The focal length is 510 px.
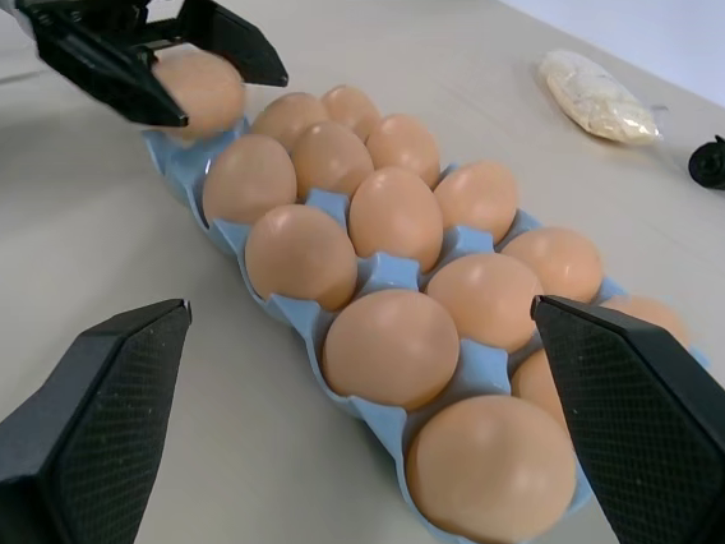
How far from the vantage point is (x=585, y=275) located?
0.222 m

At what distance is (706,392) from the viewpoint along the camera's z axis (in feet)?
0.216

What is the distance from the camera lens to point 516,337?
0.195 m

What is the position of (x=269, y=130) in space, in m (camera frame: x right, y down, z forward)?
(-0.047, -0.072, 0.256)

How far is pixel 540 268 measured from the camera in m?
0.221

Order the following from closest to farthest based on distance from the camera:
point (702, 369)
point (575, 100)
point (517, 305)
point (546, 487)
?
point (702, 369) < point (546, 487) < point (517, 305) < point (575, 100)

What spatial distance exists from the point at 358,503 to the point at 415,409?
1.53 inches

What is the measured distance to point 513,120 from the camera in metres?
0.437

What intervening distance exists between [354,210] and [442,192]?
53 mm

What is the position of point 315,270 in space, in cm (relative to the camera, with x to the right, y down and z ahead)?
(-1.8, -0.1, 19.0)

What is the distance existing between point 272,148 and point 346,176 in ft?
0.120

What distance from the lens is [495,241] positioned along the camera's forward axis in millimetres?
253

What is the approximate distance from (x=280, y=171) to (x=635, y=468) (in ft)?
0.608

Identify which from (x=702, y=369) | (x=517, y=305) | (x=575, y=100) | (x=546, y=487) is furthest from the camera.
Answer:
(x=575, y=100)

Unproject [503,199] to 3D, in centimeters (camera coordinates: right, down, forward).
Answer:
(6.9, -3.5, 25.0)

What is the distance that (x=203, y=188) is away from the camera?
0.226 m

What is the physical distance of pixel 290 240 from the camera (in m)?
0.191

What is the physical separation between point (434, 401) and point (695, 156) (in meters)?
0.376

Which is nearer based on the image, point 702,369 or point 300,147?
point 702,369

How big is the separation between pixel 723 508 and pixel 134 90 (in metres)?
0.215

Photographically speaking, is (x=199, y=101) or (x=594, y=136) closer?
(x=199, y=101)

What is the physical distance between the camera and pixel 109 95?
20.0 centimetres

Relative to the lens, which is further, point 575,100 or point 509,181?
point 575,100
